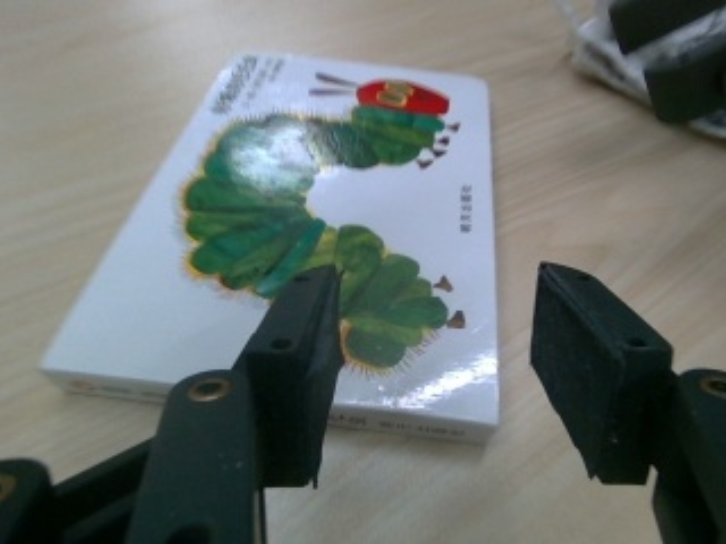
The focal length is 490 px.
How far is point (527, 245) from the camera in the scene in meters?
0.19

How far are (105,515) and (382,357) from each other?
3.46 inches

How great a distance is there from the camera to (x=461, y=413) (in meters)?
0.13

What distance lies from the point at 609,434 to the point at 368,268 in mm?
100

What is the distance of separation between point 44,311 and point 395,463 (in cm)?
12.4

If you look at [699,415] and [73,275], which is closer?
[699,415]

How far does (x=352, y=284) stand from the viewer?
0.16 m

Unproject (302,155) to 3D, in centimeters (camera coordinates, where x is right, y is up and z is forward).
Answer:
(-2.3, 4.6, 19.6)

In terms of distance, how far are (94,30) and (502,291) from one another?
0.860 feet

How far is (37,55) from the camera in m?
0.26

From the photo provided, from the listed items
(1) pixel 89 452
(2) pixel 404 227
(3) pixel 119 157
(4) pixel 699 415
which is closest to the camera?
(4) pixel 699 415

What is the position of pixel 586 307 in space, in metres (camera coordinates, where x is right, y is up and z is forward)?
(0.037, -0.006, 0.080)

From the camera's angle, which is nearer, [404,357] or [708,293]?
[404,357]

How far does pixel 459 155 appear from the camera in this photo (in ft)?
0.66

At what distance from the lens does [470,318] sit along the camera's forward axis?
5.93 inches

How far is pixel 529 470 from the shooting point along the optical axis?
0.14m

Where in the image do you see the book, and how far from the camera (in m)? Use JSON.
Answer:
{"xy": [296, 227], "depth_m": 0.171}

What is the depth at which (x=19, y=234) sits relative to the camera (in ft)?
0.61
